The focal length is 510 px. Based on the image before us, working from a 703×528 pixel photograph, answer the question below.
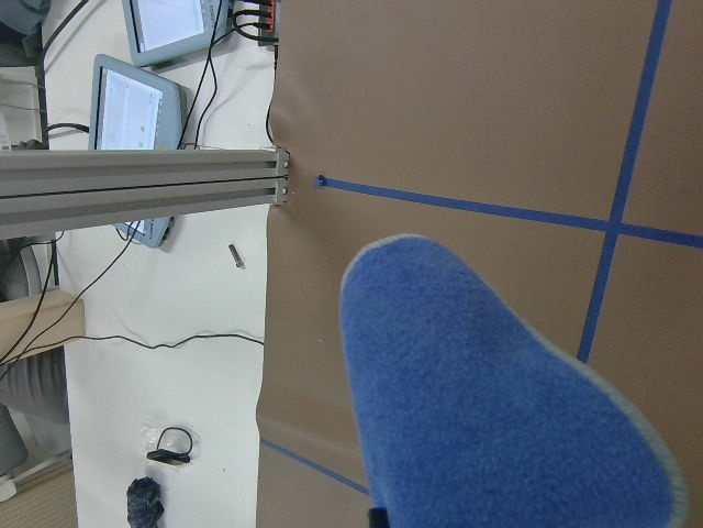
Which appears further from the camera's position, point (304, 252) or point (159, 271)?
point (159, 271)

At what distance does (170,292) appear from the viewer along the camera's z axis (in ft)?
3.184

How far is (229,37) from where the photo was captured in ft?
2.551

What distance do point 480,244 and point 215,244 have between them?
1.677ft

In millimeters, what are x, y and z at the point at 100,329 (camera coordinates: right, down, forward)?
(-555, 147, 1117)

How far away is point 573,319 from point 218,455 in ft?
2.492

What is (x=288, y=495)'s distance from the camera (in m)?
0.753

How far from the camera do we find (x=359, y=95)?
569 mm

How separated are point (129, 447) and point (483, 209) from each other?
1.014m

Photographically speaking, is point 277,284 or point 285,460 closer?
point 277,284

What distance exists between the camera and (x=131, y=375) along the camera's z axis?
1091 millimetres

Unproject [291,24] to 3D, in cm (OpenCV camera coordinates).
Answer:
(-7.2, -27.9, 59.7)

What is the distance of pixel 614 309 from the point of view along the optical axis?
1.565 feet

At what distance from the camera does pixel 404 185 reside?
562 millimetres

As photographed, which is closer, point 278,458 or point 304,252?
point 304,252

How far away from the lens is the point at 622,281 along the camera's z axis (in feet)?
1.539

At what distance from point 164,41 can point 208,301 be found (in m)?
0.441

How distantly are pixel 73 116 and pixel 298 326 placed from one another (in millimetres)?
706

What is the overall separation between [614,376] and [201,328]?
70.1cm

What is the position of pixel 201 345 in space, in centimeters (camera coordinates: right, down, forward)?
(-28.4, 15.7, 95.4)

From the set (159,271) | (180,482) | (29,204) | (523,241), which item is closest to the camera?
(29,204)

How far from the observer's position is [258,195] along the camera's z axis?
1.966ft

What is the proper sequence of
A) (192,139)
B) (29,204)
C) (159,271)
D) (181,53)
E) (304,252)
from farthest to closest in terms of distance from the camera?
(159,271), (192,139), (181,53), (304,252), (29,204)
